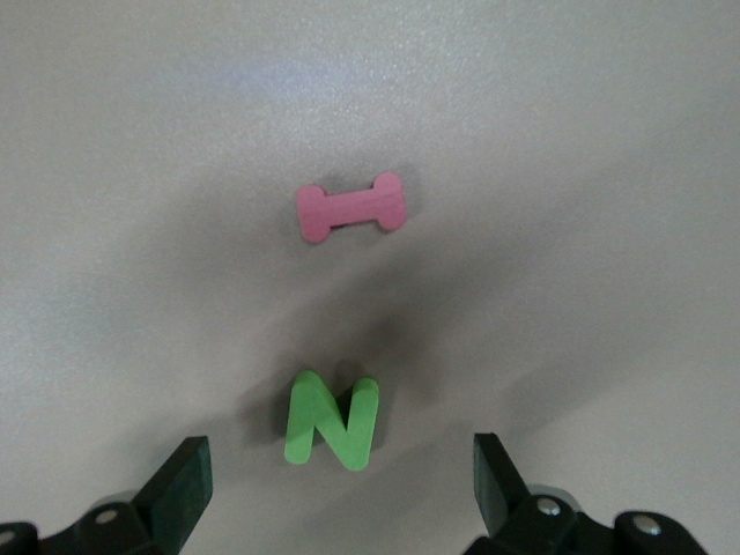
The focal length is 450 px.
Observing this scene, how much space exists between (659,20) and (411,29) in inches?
2.90

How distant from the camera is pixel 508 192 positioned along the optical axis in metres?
0.141

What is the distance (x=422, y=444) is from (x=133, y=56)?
0.513 feet

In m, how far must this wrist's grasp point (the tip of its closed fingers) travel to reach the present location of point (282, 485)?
0.028

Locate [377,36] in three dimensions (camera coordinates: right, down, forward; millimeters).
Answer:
(2, -71, 129)

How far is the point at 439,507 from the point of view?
0.555ft

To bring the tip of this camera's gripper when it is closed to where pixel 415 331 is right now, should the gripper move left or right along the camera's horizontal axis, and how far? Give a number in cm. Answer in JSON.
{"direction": "right", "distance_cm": 2.5}

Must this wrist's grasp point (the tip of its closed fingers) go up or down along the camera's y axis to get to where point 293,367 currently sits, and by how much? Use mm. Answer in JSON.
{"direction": "up", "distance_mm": 30}

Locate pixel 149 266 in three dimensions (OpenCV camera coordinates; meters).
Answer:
(-0.072, -0.004, 0.143)

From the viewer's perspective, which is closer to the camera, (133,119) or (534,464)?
(133,119)

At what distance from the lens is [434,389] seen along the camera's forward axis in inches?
6.19

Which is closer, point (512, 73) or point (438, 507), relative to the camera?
point (512, 73)

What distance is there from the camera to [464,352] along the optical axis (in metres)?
0.154

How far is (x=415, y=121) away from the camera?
135mm

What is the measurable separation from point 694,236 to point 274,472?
6.57 inches

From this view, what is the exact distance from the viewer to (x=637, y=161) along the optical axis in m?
0.140

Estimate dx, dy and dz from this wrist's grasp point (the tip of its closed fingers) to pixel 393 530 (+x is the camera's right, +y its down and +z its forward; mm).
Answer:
(19, 37, 7)

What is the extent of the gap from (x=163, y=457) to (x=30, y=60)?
0.133 m

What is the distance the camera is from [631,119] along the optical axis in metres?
0.137

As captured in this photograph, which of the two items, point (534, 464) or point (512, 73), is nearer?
point (512, 73)

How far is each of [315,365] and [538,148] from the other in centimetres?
10.1

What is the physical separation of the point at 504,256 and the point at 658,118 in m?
0.063

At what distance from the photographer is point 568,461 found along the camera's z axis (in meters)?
0.166

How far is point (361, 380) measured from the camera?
154mm

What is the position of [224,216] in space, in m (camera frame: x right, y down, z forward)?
(-0.046, -0.020, 0.140)
